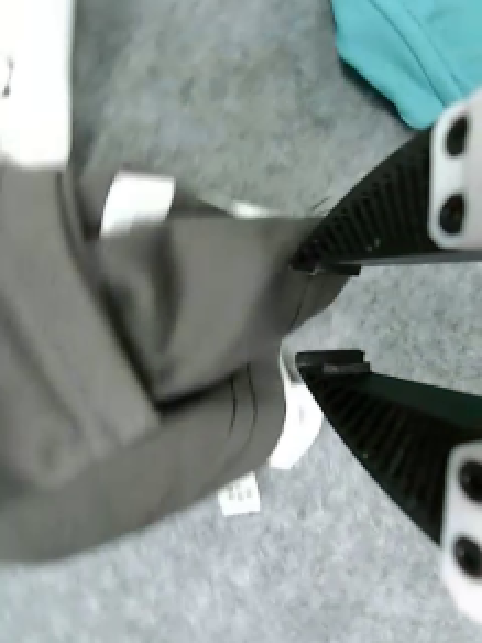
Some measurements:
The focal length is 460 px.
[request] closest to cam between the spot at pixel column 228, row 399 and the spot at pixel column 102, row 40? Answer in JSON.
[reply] {"value": "spot at pixel column 228, row 399"}
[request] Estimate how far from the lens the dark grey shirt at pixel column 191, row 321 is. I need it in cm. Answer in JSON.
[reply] {"value_cm": 13}
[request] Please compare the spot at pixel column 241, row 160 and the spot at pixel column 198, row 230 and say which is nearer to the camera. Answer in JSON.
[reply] {"value": "spot at pixel column 198, row 230"}
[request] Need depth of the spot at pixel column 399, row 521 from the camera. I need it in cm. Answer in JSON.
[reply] {"value_cm": 20}
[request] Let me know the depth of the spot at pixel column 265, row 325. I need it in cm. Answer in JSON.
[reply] {"value_cm": 14}
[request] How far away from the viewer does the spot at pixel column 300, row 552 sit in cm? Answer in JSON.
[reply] {"value_cm": 18}
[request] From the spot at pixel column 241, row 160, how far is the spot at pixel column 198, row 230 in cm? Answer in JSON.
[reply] {"value_cm": 7}
